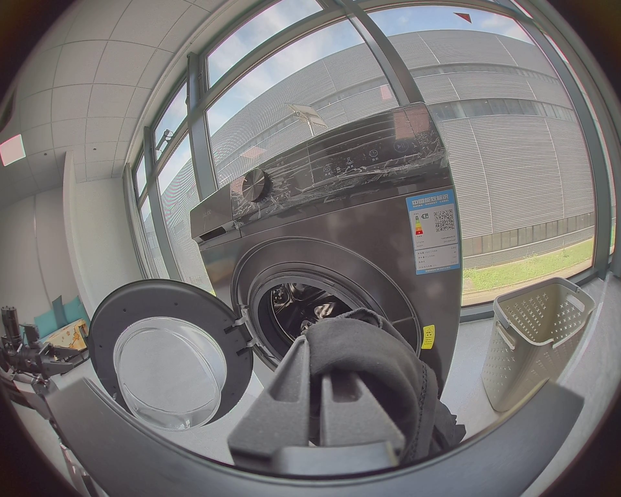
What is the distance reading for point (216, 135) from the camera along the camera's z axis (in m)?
1.174

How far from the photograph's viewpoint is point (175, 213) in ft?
5.675

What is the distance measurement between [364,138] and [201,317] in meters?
0.489

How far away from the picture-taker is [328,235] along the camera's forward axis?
0.850 feet

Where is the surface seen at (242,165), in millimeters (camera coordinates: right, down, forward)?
(-506, -614, 1115)

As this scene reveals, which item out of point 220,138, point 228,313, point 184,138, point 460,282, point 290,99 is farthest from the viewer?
point 184,138

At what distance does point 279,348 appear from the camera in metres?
0.437

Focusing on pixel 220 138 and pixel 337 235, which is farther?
pixel 220 138

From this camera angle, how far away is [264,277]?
0.355 m

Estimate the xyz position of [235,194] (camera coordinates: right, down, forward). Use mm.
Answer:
(-154, -111, 318)

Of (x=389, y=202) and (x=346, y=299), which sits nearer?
(x=389, y=202)

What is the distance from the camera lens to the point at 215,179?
49.71 inches

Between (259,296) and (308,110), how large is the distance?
3.347 ft

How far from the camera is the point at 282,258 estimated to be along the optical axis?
317 mm

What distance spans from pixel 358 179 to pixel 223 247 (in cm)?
33.2

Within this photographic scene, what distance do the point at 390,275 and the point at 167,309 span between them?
0.464 m

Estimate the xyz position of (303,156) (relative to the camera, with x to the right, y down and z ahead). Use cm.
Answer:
(-1.0, -14.4, 24.3)

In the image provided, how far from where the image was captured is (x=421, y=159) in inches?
6.67

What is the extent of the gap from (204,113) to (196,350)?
6.164ft

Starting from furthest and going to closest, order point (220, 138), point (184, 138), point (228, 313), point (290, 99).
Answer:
point (184, 138) > point (220, 138) > point (290, 99) > point (228, 313)

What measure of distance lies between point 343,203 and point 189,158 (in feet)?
6.471

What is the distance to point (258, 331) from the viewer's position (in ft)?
1.380
